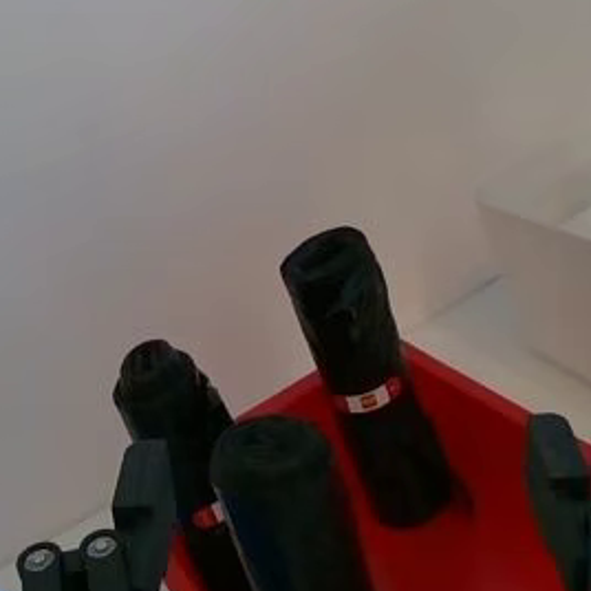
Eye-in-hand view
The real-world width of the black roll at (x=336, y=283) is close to 3.7 centimeters.
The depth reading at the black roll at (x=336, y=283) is 39.3 centimeters.
